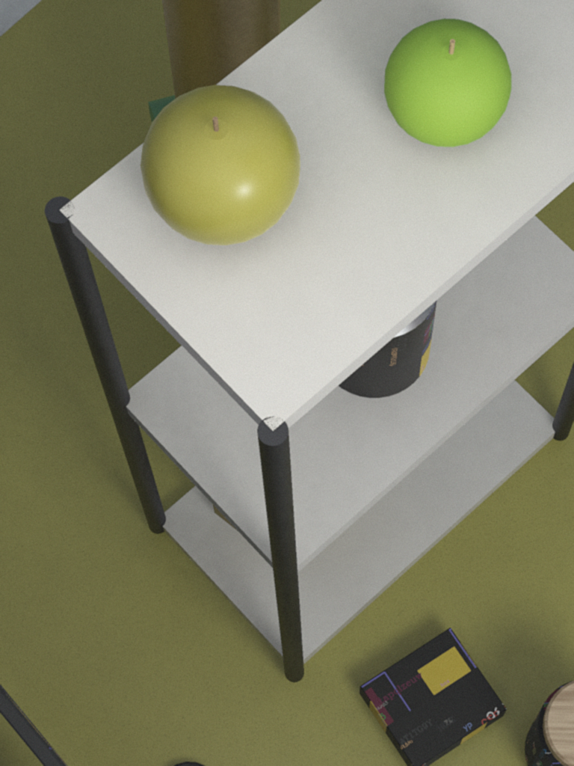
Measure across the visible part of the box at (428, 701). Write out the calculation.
True size ~ 8.6 cm
Endpoints: (384, 732), (478, 669)
Size in pixels = sqrt((478 - 384)**2 + (732 - 669)**2) = 113 px
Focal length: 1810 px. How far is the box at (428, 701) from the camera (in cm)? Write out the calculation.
Distance = focal length * true size / size in pixels = 1810 * 8.6 / 113 = 137.8 cm
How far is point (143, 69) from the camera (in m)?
1.61
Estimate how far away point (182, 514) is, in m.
1.45
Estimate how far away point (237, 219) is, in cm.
87.0
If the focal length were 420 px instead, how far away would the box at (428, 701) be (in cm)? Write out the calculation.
Distance = focal length * true size / size in pixels = 420 * 8.6 / 113 = 32.0 cm
